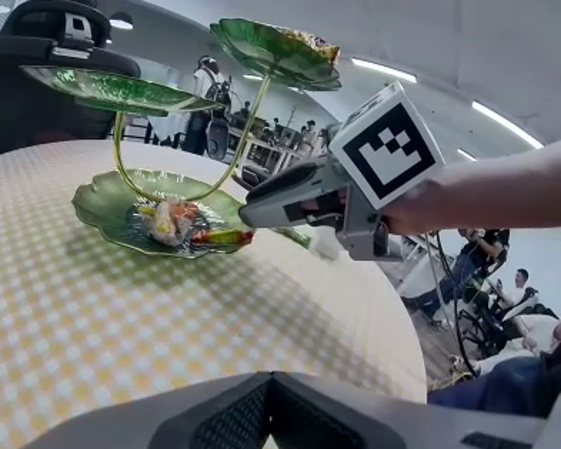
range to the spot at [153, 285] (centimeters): 20.2
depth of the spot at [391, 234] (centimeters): 20.6
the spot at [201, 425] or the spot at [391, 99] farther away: spot at [391, 99]
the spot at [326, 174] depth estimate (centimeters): 20.7
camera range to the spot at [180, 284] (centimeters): 22.2
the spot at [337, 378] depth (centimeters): 19.0
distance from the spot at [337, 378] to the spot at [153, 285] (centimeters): 22.6
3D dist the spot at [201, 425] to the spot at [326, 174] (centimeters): 20.6
